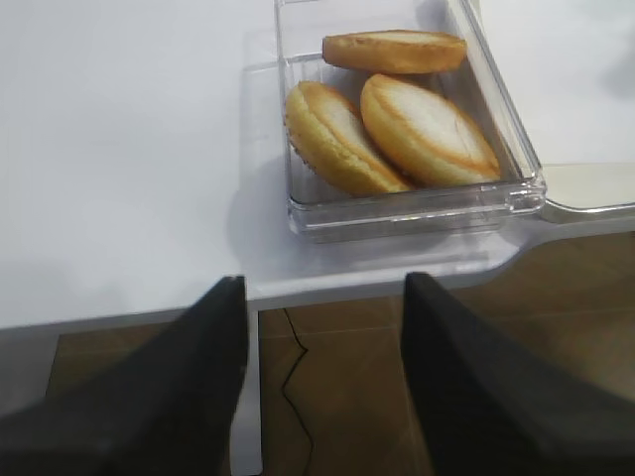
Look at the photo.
Is the separation between the spot at pixel x=44, y=89 and the camera under 90 centimetres? Answer yes or no. -> yes
Checking: how far is the spot at pixel x=44, y=89 from the spot at pixel x=53, y=371 (centimetres)? -> Around 92.4 centimetres, point to point.
Where along the depth axis is the spot at pixel x=202, y=121, counting from the camera (centimetres)? -> Depth: 35.8 centimetres.
Which would the camera see as farther away: the spot at pixel x=436, y=199 or the spot at pixel x=365, y=365? -> I think the spot at pixel x=365, y=365.
So how far away from us is the spot at pixel x=107, y=27 in this picture (centimetres)? -> 42.8 centimetres from the camera.
Which of the spot at pixel x=53, y=371 and the spot at pixel x=14, y=59 is at the greater distance from the camera? -> The spot at pixel x=53, y=371 is further away.
